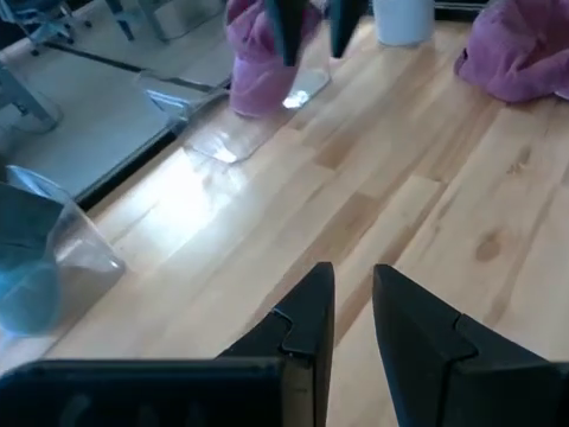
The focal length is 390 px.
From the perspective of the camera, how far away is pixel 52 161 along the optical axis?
263.6cm

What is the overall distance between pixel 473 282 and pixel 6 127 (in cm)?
359.7

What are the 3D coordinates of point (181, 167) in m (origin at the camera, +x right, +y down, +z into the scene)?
(-0.142, -0.064, 0.555)

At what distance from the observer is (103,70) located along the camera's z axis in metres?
3.50

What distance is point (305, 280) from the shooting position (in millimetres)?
89

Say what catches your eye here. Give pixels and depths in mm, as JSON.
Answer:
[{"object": "table", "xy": [238, 178], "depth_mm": 500}]

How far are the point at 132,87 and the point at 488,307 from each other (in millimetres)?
3253

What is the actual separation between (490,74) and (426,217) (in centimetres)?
22.1

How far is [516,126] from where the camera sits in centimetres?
41.2

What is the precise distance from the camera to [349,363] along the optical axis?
0.30 metres

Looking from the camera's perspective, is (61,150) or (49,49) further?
(49,49)

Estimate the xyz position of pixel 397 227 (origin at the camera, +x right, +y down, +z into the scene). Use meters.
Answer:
(0.113, 0.014, 0.373)

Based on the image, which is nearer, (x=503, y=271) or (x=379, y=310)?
(x=379, y=310)

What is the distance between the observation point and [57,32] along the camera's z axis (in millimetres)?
4034

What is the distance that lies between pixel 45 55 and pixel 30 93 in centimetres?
141.7

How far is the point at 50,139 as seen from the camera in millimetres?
2859

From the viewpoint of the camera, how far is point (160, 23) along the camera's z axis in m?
3.53

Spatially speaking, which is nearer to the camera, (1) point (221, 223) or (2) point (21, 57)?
(1) point (221, 223)
